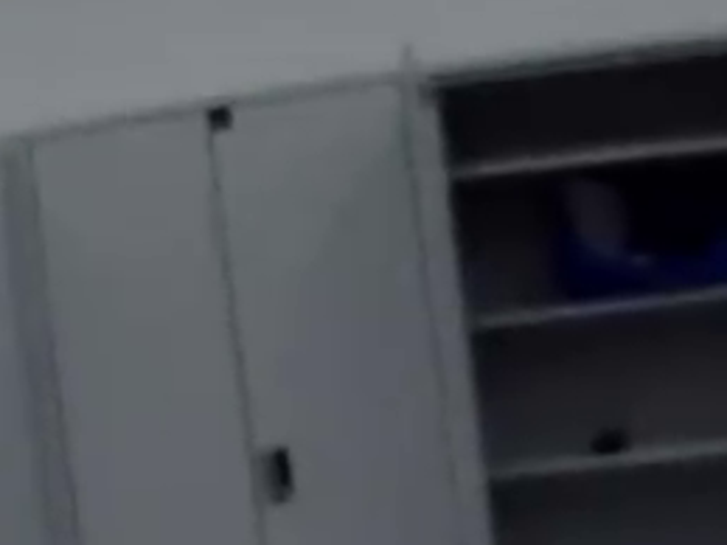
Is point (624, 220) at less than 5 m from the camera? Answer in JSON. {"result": true}
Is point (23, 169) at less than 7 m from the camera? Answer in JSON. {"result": true}
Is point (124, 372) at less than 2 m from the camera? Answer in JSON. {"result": false}
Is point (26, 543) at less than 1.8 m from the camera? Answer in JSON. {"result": false}
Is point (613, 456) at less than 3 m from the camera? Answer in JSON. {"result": false}
